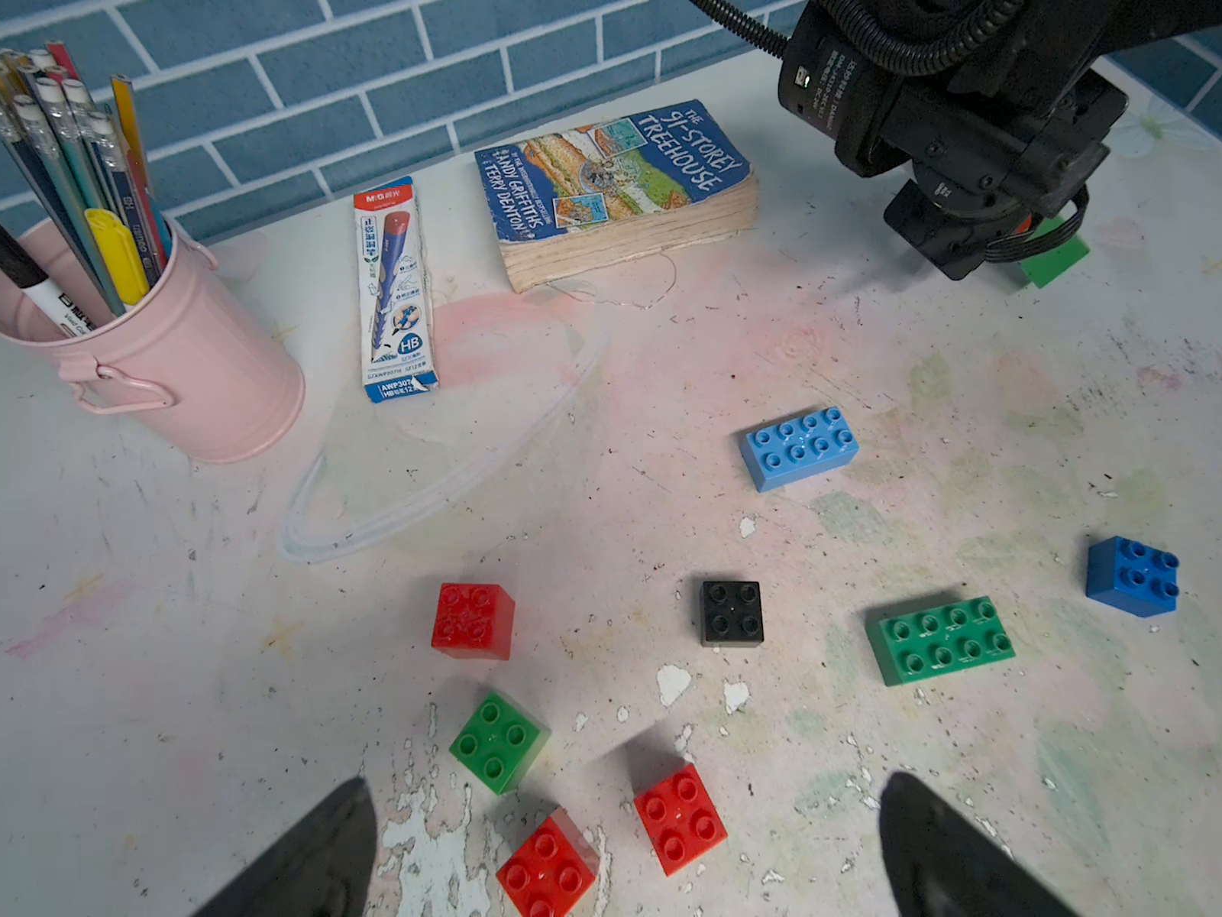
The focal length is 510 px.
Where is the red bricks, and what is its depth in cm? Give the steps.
Position in the image: (680, 818)
Edges: (649, 835), (713, 803)
Span in pixels = sqrt((713 - 649)**2 + (835 - 803)**2) = 72 px
Real span ~ 3.2 cm
Depth = focal length * real span / span in pixels = 510 * 3.2 / 72 = 22.7 cm
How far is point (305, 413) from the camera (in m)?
0.36
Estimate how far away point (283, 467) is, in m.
0.35
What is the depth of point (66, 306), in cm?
28.5
